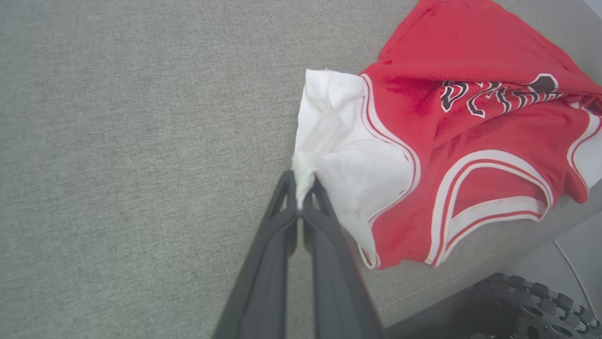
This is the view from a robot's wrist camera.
- In this picture, how far from the camera is the chest lettering located at (495, 93)?
A: 23 centimetres
B: 12 centimetres
C: 6 centimetres
- A
- How much distance separates the camera from the spot at (163, 225)?
A: 18 centimetres
B: 9 centimetres
C: 38 centimetres
- A
- How far back from the lens is the spot at (244, 301)?
A: 4 centimetres
B: 6 centimetres
- B
- Does the spot at (251, 151) lie beyond 10 centimetres of the camera?
A: No
B: Yes
- B
- whether the spot at (594, 129) is farther from the viewer than the spot at (425, 140)
A: Yes
B: No
- A
- From where this photo was taken, how far away is the spot at (399, 289)?
A: 21 centimetres
B: 42 centimetres
- A
- How much distance separates the camera from the spot at (69, 110)?
A: 185 centimetres
B: 41 centimetres
C: 19 centimetres
D: 87 centimetres
- C
- How far apart, point to point, are the chest lettering located at (495, 93) and the spot at (251, 151)?
A: 38 centimetres
B: 98 centimetres
C: 61 centimetres
D: 24 centimetres
- D
